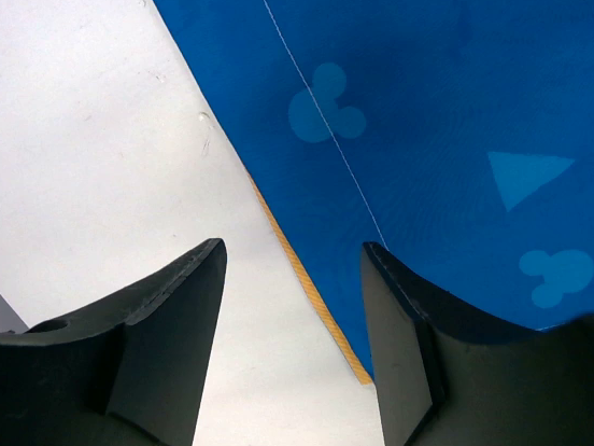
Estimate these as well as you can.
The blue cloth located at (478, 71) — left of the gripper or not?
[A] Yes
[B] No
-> B
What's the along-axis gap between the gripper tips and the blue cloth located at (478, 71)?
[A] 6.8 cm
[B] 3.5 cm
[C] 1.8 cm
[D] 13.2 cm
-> A
